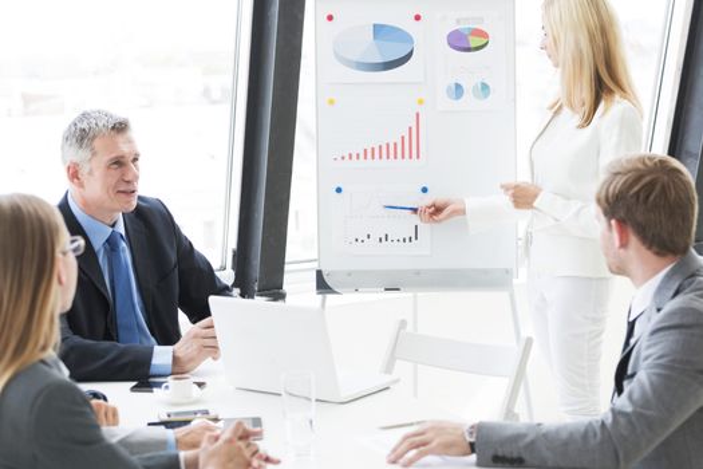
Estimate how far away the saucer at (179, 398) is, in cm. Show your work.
Edge pixels: (153, 395), (202, 394)
True size parallel to the image plane ≈ 11.9 cm
Size in the image = √((202 − 153)² + (395 − 394)²) = 49 px
Focal length ≈ 1000 px
Distance = focal length × true size ÷ size in the image = 1000 × 11.9 ÷ 49 = 242.9 cm
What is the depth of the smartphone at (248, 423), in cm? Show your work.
Edge pixels: (222, 428), (262, 428)
True size parallel to the image plane ≈ 9.1 cm
Size in the image = 262 − 222 = 40 px
Distance = focal length × true size ÷ size in the image = 1000 × 9.1 ÷ 40 = 227.5 cm
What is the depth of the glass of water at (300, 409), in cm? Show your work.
Edge pixels: (296, 369), (301, 461)
True size parallel to the image plane ≈ 19.0 cm
Size in the image = √((301 − 296)² + (461 − 369)²) = 92 px
Distance = focal length × true size ÷ size in the image = 1000 × 19.0 ÷ 92 = 206.5 cm
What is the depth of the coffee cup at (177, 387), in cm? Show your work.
Edge pixels: (161, 390), (193, 390)
True size parallel to the image plane ≈ 7.8 cm
Size in the image = 193 − 161 = 32 px
Distance = focal length × true size ÷ size in the image = 1000 × 7.8 ÷ 32 = 243.8 cm
